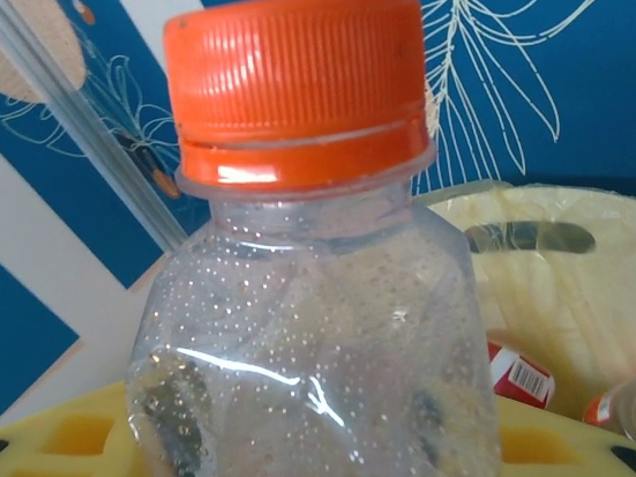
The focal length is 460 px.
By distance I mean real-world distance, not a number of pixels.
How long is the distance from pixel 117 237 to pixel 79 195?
0.317 ft

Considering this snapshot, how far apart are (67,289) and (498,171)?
0.678 metres

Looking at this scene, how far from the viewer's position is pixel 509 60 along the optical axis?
0.990 ft

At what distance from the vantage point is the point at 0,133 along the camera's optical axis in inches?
25.13

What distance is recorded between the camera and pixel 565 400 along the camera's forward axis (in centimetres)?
37.4

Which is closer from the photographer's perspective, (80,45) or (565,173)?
(565,173)

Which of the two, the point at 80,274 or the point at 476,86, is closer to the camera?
the point at 476,86

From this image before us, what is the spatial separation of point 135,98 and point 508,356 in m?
0.545

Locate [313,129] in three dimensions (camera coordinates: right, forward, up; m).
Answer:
(-0.001, 0.064, 0.015)

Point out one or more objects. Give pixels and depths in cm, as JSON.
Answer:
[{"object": "red-label bottle", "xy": [517, 377], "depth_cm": 35.0}]

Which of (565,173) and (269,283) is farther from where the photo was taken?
(565,173)

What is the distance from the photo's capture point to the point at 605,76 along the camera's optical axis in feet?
0.910

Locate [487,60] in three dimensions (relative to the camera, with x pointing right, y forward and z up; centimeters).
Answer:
(11.5, 31.0, 12.1)

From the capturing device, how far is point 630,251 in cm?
27.8

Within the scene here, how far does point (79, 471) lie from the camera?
58 mm

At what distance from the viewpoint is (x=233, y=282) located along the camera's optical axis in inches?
2.91

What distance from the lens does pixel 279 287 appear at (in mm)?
73

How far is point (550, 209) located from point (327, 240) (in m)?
0.273
